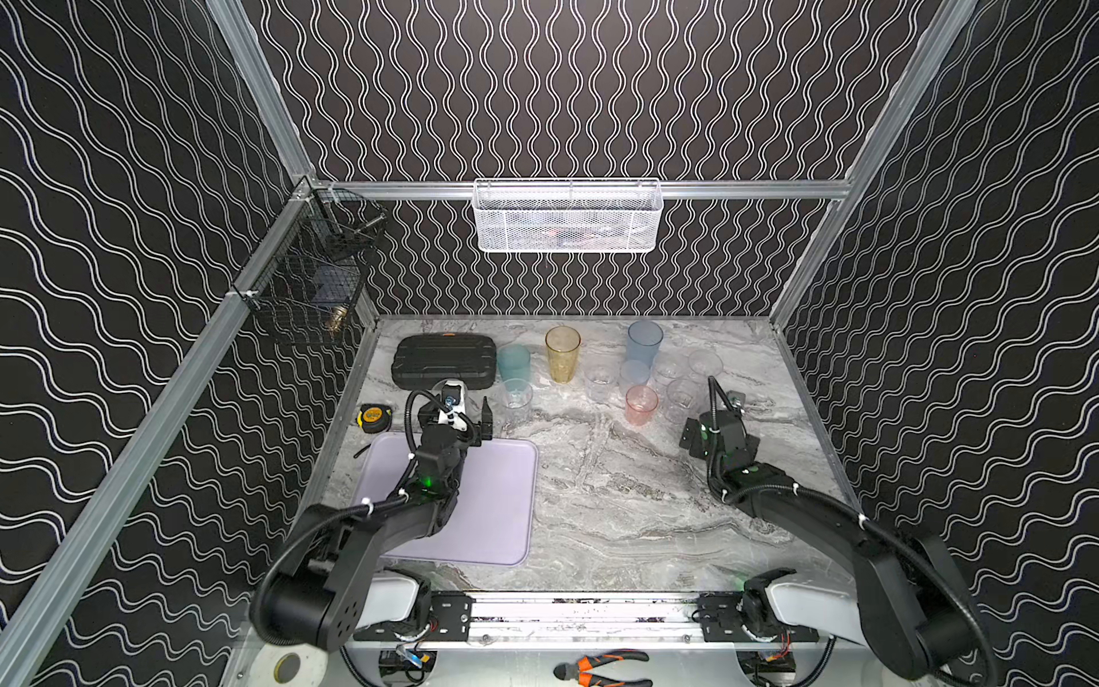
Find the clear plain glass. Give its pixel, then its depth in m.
(601, 375), 1.075 m
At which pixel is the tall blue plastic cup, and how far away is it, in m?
(644, 337), 0.994 m
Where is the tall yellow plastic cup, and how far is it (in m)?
(562, 344), 0.996 m
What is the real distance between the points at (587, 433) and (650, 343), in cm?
25.6
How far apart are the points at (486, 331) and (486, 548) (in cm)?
56.6
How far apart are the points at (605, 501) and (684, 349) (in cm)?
49.1
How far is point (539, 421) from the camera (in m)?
1.023
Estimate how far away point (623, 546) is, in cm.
83.9
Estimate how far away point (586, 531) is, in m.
0.860
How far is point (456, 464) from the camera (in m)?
0.709
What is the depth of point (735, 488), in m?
0.651
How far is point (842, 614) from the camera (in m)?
0.513
